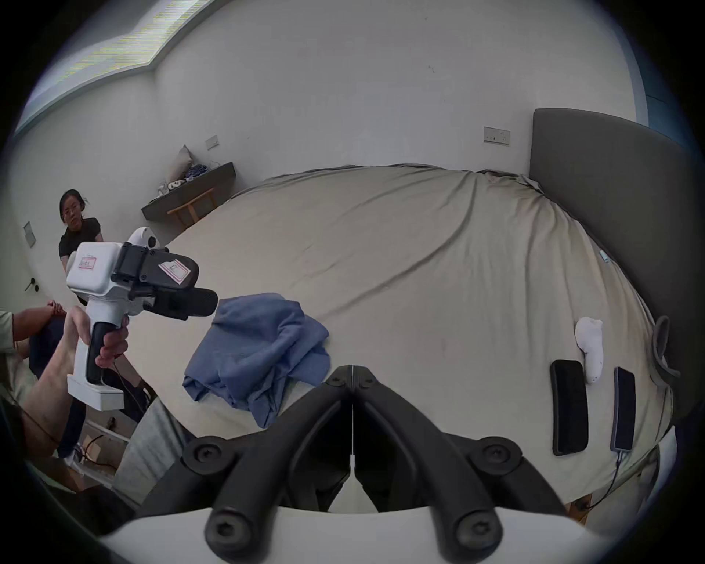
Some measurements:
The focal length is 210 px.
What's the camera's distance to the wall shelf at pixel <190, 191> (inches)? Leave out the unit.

44.5

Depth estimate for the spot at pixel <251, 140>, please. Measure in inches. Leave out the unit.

50.3

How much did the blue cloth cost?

The photo doesn't show the price of the blue cloth, so I can't tell.

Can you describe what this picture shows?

A black gripper points at a bed with a beige sheet, on which lie a crumpled blue cloth and a few small items, while a hand on the left holds a white and black device and a person stands in the background.

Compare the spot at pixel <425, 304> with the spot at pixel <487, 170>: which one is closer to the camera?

spot at pixel <425, 304>

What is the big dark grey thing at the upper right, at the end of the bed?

It is the bed's headboard.

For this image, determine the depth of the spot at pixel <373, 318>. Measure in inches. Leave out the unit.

13.3

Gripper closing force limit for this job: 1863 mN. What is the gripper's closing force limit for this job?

The closing force limit is 1863 mN.

